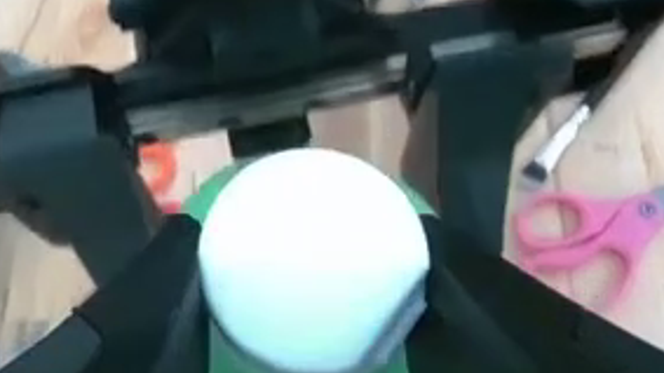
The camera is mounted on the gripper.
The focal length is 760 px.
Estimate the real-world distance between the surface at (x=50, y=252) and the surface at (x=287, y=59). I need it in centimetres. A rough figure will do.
23
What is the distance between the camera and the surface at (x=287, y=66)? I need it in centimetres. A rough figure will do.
17
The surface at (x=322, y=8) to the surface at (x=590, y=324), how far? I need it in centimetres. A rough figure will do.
11
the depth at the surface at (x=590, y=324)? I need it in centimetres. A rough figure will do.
8
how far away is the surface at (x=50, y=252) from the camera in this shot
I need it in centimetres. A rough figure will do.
35
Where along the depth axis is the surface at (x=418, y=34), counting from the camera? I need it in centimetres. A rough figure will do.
17
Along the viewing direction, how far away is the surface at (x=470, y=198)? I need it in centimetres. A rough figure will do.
16
